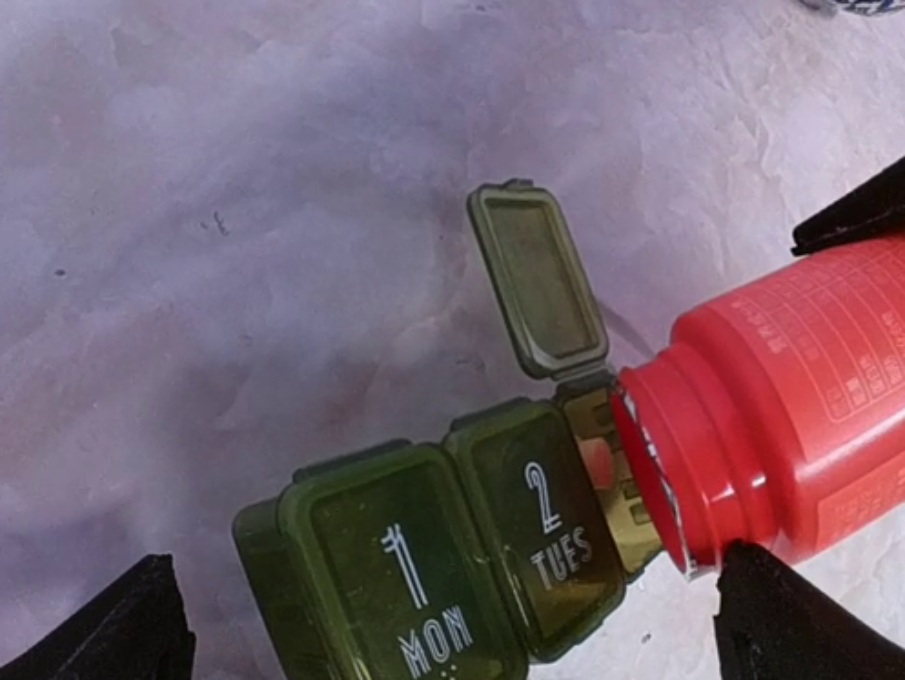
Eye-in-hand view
the way the red cylindrical bottle has to move sideways to be horizontally centred in the shot: left.
Gripper direction (vertical, image) to get away from the red cylindrical bottle: down.
